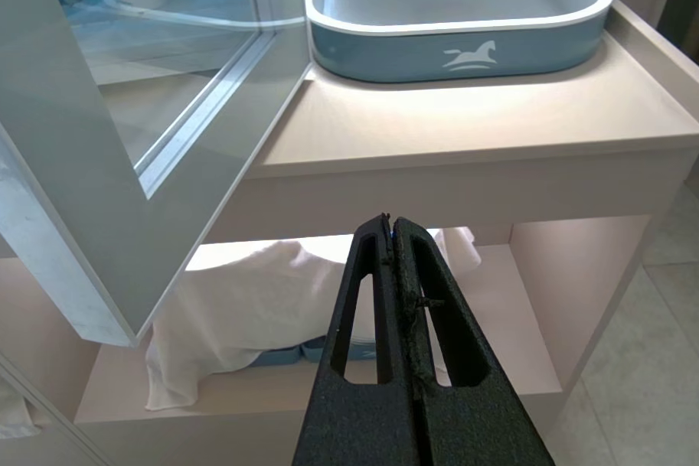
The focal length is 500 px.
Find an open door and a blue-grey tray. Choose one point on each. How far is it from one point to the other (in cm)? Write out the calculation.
Open door: pixel (50, 176), depth ≈ 22.0 cm
Blue-grey tray: pixel (455, 30), depth ≈ 49.6 cm
Offset in the image plane ≈ 30.8 cm
Depth offset = 49.6 - 22.0 = 27.6 cm
Straight-line distance = √(offset in the image plane² + depth offset²) = √(30.8² + 27.6²) = 41.4 cm
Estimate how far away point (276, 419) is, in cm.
84.1
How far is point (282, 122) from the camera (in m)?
0.496
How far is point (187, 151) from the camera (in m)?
0.337
